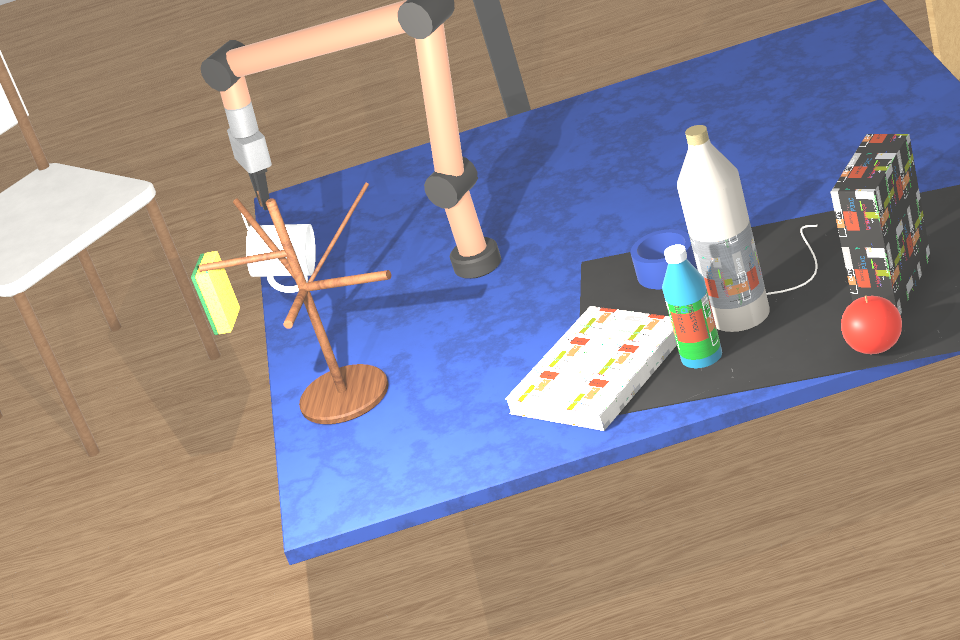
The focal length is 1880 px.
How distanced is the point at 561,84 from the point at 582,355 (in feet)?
8.053

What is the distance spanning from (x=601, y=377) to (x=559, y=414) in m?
0.084

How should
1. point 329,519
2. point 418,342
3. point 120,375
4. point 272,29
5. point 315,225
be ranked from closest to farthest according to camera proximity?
point 329,519 → point 418,342 → point 315,225 → point 120,375 → point 272,29

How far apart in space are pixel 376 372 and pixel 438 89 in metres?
0.444

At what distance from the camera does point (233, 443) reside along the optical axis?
158.70 inches

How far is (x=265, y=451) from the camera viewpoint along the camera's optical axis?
13.027ft

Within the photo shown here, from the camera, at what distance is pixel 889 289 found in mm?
2617

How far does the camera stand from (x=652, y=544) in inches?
132.69

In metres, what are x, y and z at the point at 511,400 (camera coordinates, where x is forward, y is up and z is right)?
(2.687, -0.115, 0.045)

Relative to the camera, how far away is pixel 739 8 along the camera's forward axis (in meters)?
5.185

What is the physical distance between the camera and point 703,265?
8.805ft

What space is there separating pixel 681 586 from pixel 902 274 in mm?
842

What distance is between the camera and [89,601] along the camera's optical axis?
3.693 metres

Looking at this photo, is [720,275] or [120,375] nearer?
[720,275]

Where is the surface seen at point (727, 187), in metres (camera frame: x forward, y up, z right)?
(2.608, 0.184, 0.343)

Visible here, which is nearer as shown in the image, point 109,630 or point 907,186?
point 907,186

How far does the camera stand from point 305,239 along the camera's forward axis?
9.357 ft
